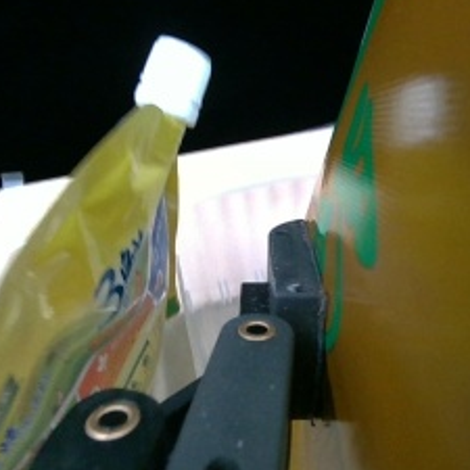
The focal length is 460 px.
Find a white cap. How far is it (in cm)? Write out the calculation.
Pixel: (174, 74)
Opposite edges: (142, 68), (205, 90)
Size in the image = sqrt((205 - 142)^2 + (90 - 68)^2) = 67 px
Real size: about 2.1 cm
Depth = focal length * real size / size in the image = 460 * 2.1 / 67 = 14.4 cm
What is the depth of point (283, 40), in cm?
80.8
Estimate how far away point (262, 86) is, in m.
0.866
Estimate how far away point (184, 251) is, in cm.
27.9
